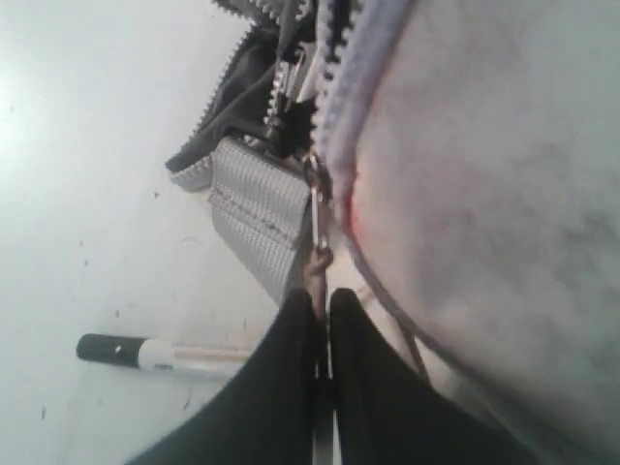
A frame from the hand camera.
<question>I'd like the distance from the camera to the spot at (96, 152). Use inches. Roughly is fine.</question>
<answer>Approximately 10 inches.</answer>
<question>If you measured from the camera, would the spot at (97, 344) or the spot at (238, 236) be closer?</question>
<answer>The spot at (238, 236).</answer>
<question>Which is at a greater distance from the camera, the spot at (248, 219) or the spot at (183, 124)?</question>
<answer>The spot at (183, 124).</answer>
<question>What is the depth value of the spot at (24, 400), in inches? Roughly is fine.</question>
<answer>Approximately 9 inches.</answer>
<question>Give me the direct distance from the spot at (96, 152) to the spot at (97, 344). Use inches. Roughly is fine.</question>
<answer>Approximately 4 inches.</answer>
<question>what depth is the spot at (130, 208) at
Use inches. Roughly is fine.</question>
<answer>Approximately 9 inches.</answer>
